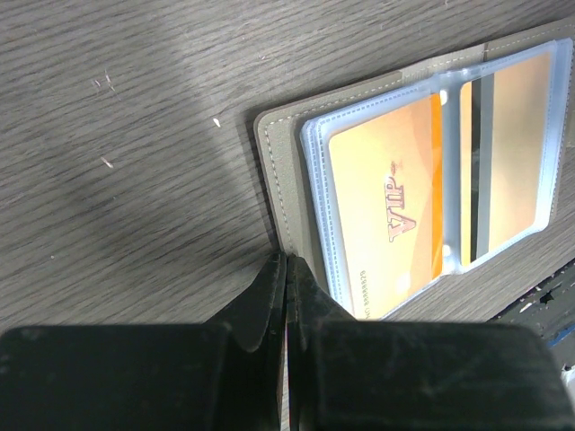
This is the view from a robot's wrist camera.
Which is closer: the surface at (41, 100), the surface at (114, 265)? Answer: the surface at (41, 100)
How far does the surface at (22, 222) lie from the point of view of this shot? Answer: 110mm
Has the surface at (425, 306) got more than 400mm of space between it and the camera? Answer: no
Tell me the distance between the camera and the surface at (164, 146). Answer: 119mm
Quick one: depth of the surface at (313, 90)? Answer: 133mm
From this vantage point, how far off is the surface at (57, 247)? Answer: 116mm
